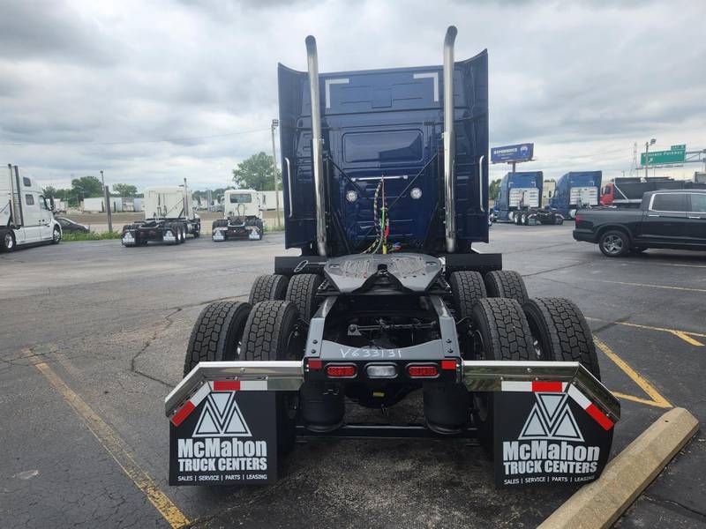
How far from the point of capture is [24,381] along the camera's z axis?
4.84 meters

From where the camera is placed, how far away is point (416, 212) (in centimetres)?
561

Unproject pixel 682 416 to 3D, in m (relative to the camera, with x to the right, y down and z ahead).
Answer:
(2.35, 1.09, 3.50)

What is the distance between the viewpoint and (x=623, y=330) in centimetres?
622

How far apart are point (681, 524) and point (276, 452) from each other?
6.96ft

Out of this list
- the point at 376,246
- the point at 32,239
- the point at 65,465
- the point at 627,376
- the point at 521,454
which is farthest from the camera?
the point at 32,239

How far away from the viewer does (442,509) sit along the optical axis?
2684mm

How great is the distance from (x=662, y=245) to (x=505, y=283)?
10287 millimetres

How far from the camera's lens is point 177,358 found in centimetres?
545

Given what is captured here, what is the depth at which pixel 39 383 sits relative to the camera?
4758 mm

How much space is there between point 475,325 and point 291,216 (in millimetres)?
2937

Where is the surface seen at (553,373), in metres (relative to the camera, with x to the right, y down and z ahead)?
(1.04, 0.57, 2.55)

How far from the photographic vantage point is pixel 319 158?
5.14 meters

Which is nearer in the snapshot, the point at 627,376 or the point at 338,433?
the point at 338,433

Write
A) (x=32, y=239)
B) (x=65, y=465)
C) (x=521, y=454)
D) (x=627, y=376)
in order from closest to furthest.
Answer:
(x=521, y=454) → (x=65, y=465) → (x=627, y=376) → (x=32, y=239)

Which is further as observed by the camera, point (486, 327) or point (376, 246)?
point (376, 246)

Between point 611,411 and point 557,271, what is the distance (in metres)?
9.35

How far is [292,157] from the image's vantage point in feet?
18.4

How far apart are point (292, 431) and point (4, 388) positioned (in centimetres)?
327

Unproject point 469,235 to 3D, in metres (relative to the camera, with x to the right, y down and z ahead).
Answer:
(1.34, -0.33, 5.63)

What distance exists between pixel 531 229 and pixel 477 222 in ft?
78.7

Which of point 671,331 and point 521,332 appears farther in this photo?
point 671,331

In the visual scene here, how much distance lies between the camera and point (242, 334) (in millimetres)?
3453
